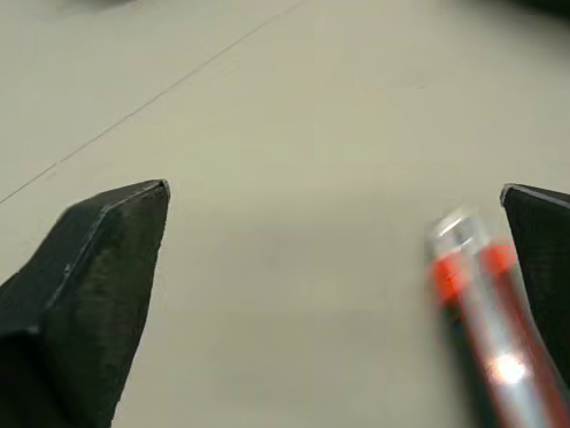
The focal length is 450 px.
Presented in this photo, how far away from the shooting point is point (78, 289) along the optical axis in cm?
6.2

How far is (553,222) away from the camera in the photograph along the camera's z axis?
0.078m

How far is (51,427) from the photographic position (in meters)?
0.063

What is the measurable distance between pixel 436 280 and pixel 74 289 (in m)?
0.157

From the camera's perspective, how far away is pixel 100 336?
0.222 ft

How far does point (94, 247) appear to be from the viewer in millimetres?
67

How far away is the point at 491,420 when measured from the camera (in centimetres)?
14.4

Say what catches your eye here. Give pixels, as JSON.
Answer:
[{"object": "utility knife", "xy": [506, 369]}]

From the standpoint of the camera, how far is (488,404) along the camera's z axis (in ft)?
0.482

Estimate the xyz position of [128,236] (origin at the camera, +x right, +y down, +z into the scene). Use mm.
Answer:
(-26, 4, 77)

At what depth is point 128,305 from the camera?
0.250ft

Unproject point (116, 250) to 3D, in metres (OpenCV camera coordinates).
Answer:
(-0.026, 0.006, 0.072)

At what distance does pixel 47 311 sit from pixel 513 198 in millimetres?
88
